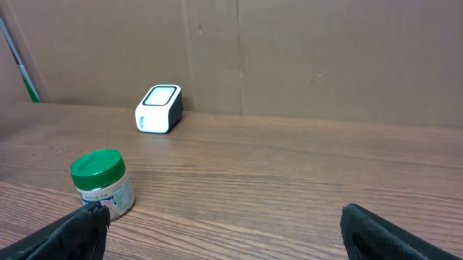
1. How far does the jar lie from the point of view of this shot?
approximately 297 mm
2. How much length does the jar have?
approximately 101 mm
